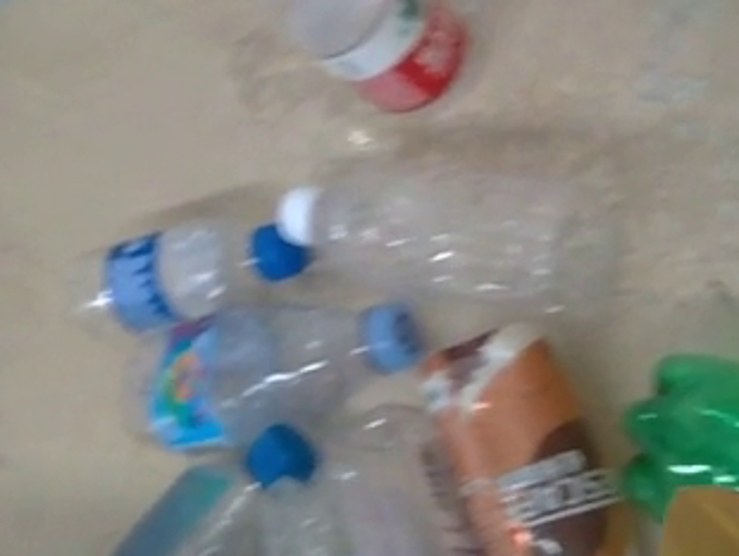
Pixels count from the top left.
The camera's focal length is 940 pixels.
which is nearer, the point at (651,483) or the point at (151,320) The point at (651,483)
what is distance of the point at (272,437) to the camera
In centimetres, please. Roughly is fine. 45 centimetres
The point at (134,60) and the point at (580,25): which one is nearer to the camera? The point at (580,25)
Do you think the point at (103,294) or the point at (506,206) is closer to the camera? The point at (506,206)
